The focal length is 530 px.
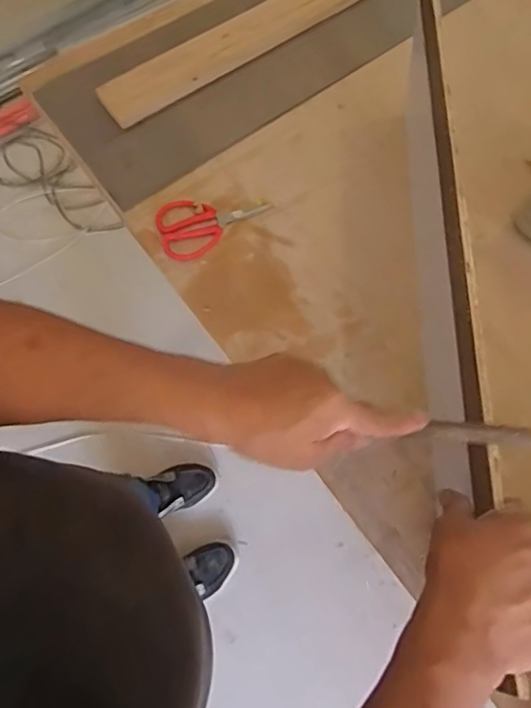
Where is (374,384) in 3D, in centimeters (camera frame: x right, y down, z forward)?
(13.5, 2.9, 66.6)

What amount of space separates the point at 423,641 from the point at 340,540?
1.054 m

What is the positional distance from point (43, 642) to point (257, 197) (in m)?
0.601

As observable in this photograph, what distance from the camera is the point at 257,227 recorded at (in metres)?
0.722

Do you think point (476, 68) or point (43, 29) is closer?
point (476, 68)

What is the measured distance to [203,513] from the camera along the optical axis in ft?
4.502

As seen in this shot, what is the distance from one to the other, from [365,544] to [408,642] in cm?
104.6

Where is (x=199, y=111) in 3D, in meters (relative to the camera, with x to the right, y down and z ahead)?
(-0.102, -0.384, 0.773)

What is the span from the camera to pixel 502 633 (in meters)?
0.367

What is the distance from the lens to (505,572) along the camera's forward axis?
37.6cm

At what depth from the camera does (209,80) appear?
30.70 inches

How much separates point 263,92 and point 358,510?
2.023 feet

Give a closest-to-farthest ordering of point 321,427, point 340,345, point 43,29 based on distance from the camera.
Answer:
point 321,427, point 340,345, point 43,29

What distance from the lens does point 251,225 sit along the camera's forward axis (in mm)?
724

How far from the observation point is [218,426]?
0.378 metres

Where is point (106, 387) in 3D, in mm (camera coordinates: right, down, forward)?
(-108, 18, 366)

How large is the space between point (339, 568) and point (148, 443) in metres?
0.543

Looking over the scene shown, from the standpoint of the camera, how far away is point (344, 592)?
4.260ft

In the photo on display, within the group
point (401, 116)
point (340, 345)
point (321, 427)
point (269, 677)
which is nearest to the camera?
point (321, 427)

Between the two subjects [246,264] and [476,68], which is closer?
[246,264]

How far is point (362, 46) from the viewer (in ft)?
2.679

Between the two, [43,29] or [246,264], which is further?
[43,29]

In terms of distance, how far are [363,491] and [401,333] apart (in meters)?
0.200
